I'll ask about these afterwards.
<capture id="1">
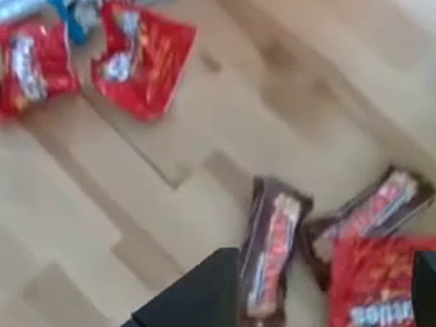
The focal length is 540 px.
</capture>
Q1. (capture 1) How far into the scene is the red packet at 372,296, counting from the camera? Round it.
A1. 0.33 meters.

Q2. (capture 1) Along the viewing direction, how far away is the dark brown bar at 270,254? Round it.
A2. 0.33 meters.

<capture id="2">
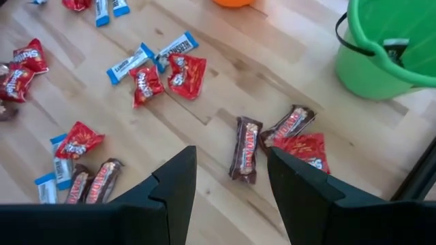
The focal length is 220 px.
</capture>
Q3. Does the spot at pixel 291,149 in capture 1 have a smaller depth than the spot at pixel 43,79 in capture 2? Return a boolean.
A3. True

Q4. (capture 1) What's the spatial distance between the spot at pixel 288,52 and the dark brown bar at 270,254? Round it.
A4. 0.16 meters.

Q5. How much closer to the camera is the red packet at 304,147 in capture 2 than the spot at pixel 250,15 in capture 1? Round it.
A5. 0.07 meters.

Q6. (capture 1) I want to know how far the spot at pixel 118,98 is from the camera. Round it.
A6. 0.38 meters.

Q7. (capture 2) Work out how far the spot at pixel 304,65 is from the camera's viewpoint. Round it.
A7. 0.38 meters.

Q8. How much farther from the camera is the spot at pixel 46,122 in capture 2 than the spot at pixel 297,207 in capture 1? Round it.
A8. 0.08 meters.

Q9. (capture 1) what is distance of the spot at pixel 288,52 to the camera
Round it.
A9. 0.40 meters.

